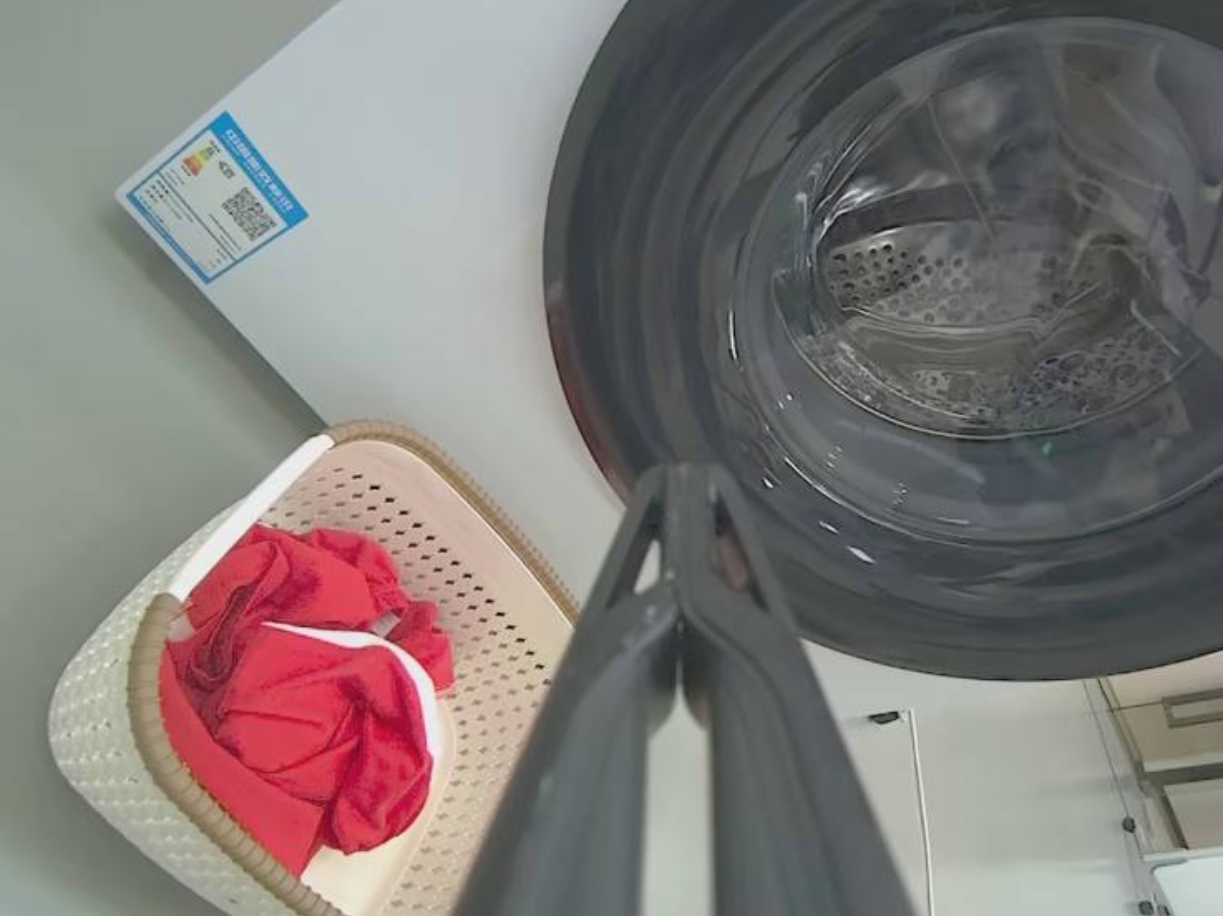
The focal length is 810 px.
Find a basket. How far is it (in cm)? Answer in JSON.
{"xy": [364, 482], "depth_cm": 48.9}
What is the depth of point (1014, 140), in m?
0.407
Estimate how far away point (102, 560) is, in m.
0.466
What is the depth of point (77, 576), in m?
0.452
